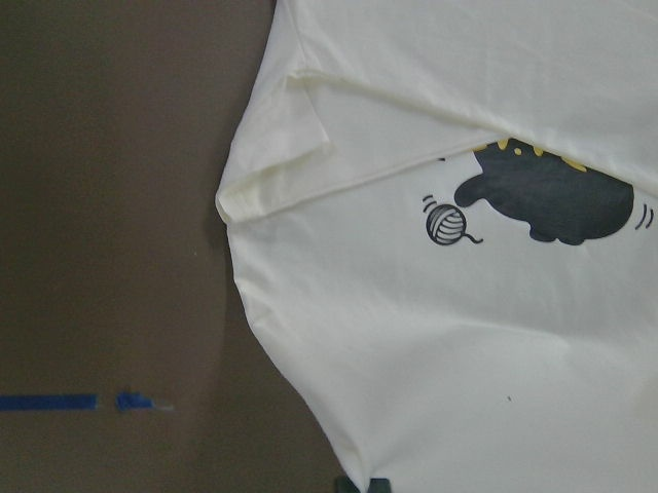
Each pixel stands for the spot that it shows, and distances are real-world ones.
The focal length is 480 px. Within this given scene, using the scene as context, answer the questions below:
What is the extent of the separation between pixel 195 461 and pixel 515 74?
0.376 m

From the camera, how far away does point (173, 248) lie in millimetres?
333

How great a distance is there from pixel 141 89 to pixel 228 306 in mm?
161

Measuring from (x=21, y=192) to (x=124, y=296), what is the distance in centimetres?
9.6

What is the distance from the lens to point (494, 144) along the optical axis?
0.357 m

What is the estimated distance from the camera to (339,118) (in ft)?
1.141

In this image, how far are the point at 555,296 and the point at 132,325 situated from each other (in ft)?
1.018

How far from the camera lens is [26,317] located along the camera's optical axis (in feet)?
1.052

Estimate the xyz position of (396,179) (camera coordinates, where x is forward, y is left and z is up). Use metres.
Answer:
(0.345, -0.048, 0.051)

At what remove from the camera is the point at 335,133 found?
34.7 cm

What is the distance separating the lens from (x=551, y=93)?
374 mm

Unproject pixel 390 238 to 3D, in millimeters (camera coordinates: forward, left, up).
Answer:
(342, -43, 8)

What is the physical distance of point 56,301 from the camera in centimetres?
32.2

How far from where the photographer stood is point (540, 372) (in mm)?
353

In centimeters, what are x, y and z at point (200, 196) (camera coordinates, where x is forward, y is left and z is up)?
(33.4, 9.0, 3.7)

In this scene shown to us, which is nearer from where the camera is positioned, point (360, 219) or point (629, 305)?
point (360, 219)

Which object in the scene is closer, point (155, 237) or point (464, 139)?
point (155, 237)

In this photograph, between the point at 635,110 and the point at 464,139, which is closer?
the point at 464,139

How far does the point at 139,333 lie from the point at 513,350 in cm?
26.8

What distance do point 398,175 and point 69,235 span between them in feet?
0.756

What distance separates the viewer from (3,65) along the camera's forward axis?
312 mm
